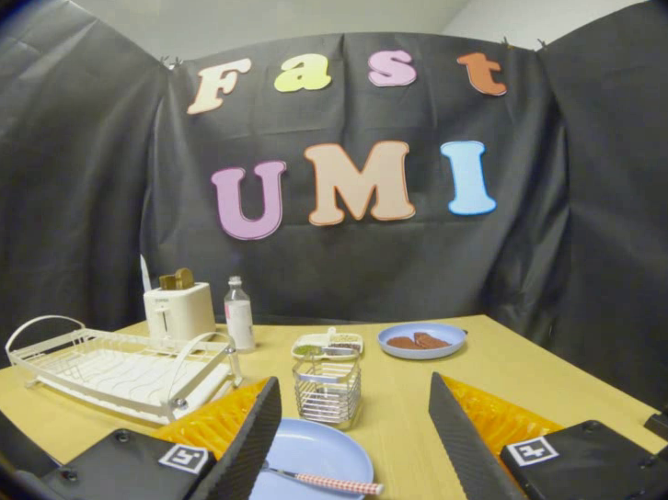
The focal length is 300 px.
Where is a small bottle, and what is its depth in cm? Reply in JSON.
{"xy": [237, 305], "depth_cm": 62.7}
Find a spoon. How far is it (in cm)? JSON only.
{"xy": [356, 487], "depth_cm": 18.6}
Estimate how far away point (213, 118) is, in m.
1.008
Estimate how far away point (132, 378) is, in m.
0.413
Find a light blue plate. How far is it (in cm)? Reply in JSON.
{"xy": [446, 333], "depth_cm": 66.5}
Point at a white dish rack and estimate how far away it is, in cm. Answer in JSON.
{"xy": [148, 379], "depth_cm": 42.2}
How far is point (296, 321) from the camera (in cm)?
102.5
